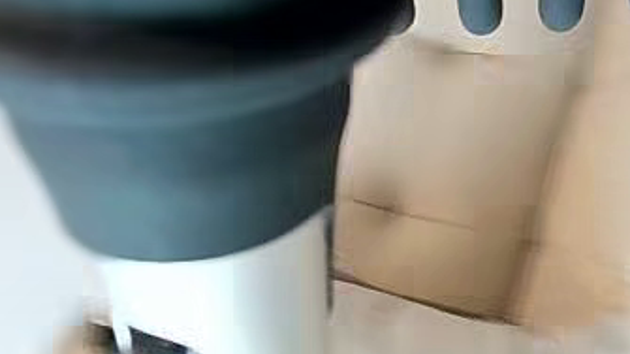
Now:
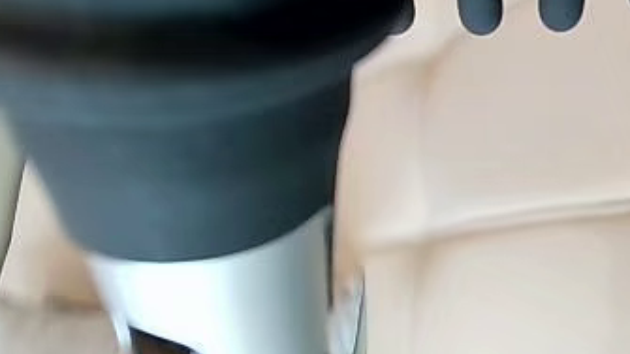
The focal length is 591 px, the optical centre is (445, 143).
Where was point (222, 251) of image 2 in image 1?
on the gripper
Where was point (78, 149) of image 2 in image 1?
on the gripper
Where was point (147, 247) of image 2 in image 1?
on the gripper
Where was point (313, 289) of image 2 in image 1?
on the gripper
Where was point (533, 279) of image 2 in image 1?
out of view
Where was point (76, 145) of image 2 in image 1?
on the gripper
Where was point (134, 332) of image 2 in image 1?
on the gripper
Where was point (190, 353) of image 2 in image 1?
on the gripper
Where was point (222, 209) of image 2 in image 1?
on the gripper
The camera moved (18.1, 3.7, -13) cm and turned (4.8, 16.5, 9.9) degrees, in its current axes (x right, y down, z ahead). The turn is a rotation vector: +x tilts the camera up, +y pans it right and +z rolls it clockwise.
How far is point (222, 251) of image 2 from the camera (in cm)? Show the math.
Match in image 1: it moves with the camera, so can't triangulate
Estimated depth: about 6.6 cm
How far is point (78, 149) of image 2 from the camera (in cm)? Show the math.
Match in image 1: it moves with the camera, so can't triangulate
Estimated depth: about 5.8 cm
